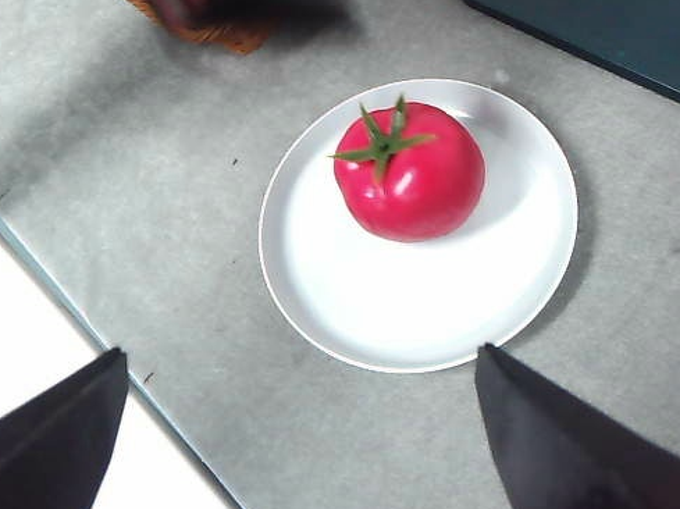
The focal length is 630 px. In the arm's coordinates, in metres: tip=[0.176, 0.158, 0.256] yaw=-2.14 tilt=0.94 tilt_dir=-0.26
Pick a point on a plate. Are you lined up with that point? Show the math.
Plate: pixel (388, 306)
Spot straight below the gripper: (477, 488)
Error right in the image ~ -0.037 m
Error up in the image ~ 0.096 m
Image right, in the arm's axes = (cos(yaw), sin(yaw)) = (cos(-2.14), sin(-2.14)) = (-0.539, -0.842)
Image up, in the arm's axes = (-sin(yaw), cos(yaw)) = (0.842, -0.539)
Move = error right * image right + error up * image up = -0.037 * (-0.539, -0.842) + 0.096 * (0.842, -0.539) = (0.101, -0.021) m
Goal = tip + move = (0.176, 0.158) + (0.101, -0.021) = (0.277, 0.137) m
Distance to move = sqrt(0.101**2 + (-0.021)**2) = 0.103 m
Lined up (within 0.02 m)? 0.103 >= 0.02, so no
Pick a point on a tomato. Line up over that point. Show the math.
Tomato: pixel (409, 167)
Spot straight below the gripper: (477, 488)
Error right in the image ~ -0.005 m
Error up in the image ~ 0.143 m
Image right, in the arm's axes = (cos(yaw), sin(yaw)) = (cos(-2.14), sin(-2.14)) = (-0.539, -0.842)
Image up, in the arm's axes = (-sin(yaw), cos(yaw)) = (0.842, -0.539)
Move = error right * image right + error up * image up = -0.005 * (-0.539, -0.842) + 0.143 * (0.842, -0.539) = (0.123, -0.073) m
Goal = tip + move = (0.176, 0.158) + (0.123, -0.073) = (0.299, 0.085) m
Distance to move = sqrt(0.123**2 + (-0.073)**2) = 0.143 m
Lined up already (within 0.02 m)? 0.143 >= 0.02, so no
